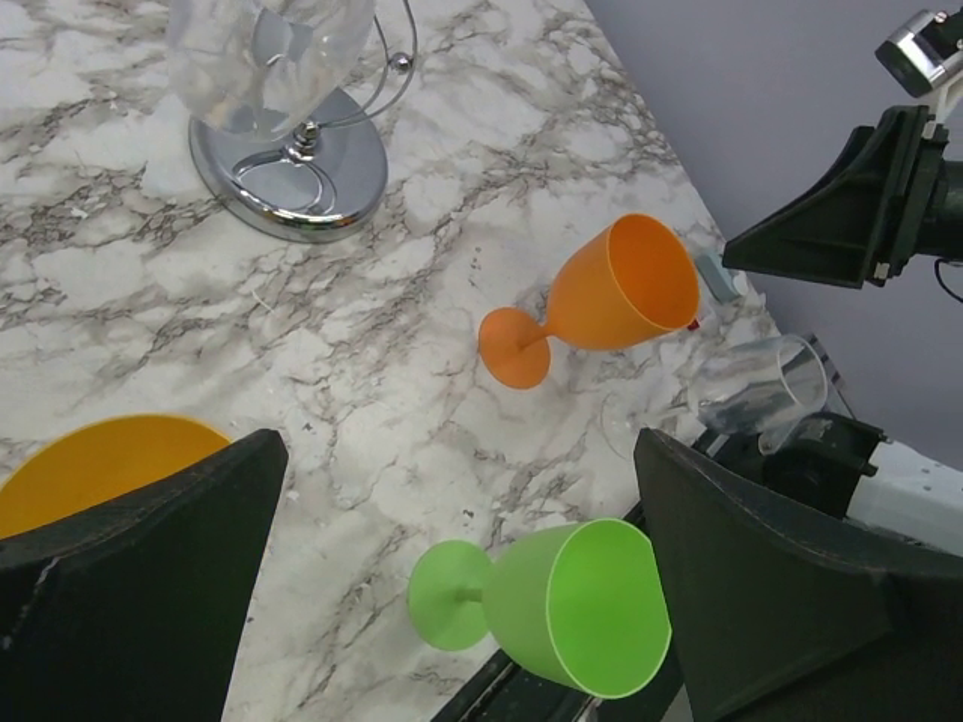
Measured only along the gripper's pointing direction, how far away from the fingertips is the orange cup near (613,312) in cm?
18.6 centimeters
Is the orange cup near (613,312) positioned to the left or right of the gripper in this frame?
right
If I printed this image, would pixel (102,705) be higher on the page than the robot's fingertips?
no
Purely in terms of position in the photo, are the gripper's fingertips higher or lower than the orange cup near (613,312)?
lower
